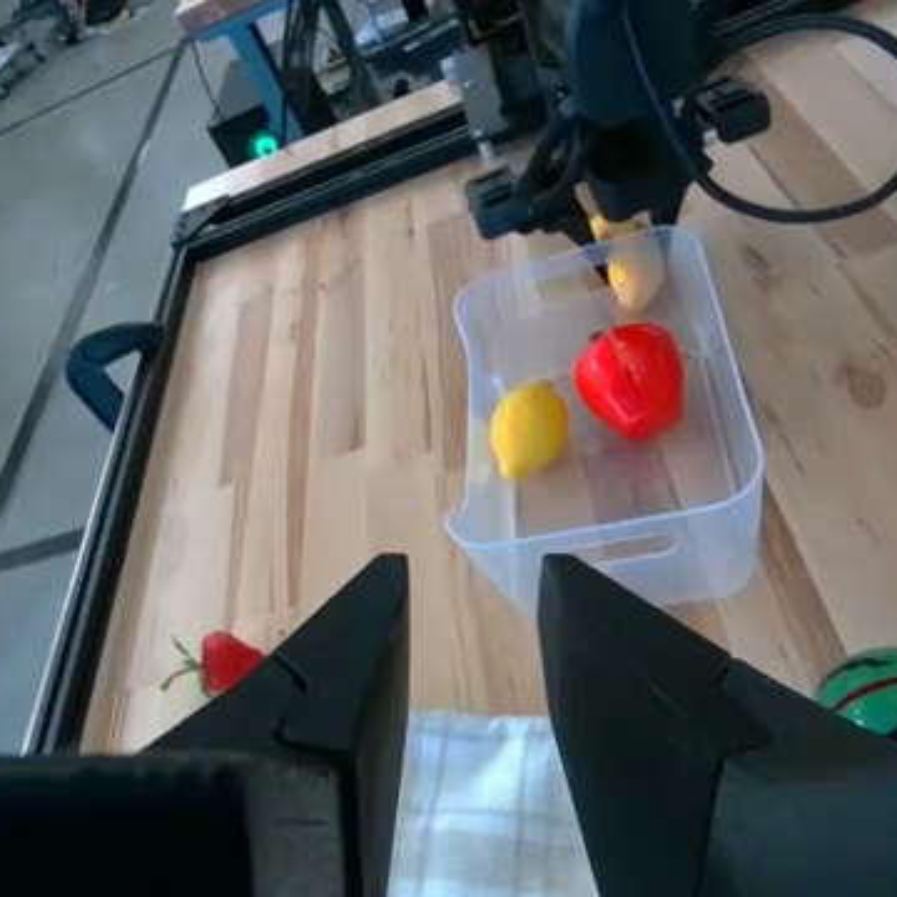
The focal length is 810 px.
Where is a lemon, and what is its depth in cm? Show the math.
Location: (534, 414)
Opposite edges: (529, 384), (529, 474)
Size in the image = 474 - 384 = 90 px
Physical size ≈ 5.3 cm
Depth = focal length · physical size / size in the image = 810 · 5.3 / 90 = 47.7 cm
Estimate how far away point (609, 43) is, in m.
0.408
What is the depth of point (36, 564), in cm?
218.6
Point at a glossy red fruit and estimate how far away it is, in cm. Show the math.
Location: (626, 365)
Opposite edges: (617, 327), (644, 436)
Size in the image = √((644 - 617)² + (436 - 327)²) = 112 px
Physical size ≈ 6.3 cm
Depth = focal length · physical size / size in the image = 810 · 6.3 / 112 = 45.6 cm
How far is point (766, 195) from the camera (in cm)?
56.0
